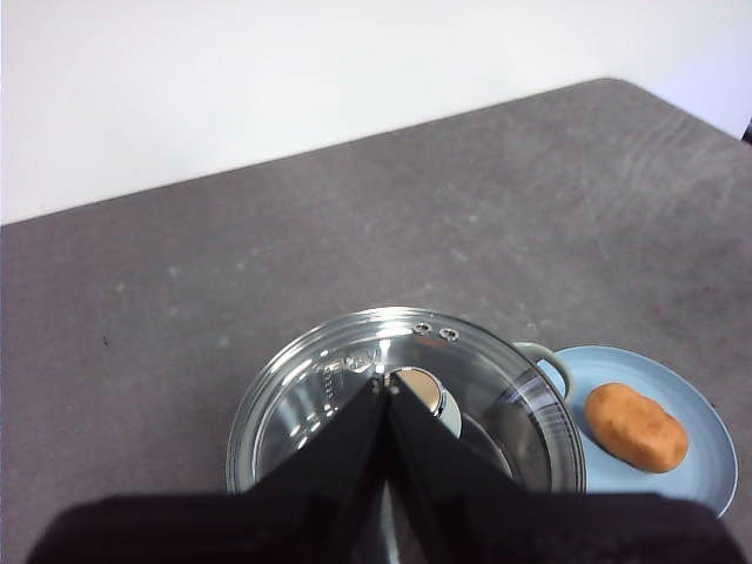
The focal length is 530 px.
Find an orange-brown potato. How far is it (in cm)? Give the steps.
Position in the image: (637, 425)
Edges: (618, 457), (652, 399)
Size in the image = √((652 - 618)² + (457 - 399)²) = 67 px
Physical size ≈ 6.1 cm
Depth = focal length · physical size / size in the image = 530 · 6.1 / 67 = 48.3 cm
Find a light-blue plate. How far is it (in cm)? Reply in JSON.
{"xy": [703, 425], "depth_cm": 51.9}
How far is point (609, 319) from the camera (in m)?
0.631
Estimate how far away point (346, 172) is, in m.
0.848
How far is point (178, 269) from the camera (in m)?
0.684
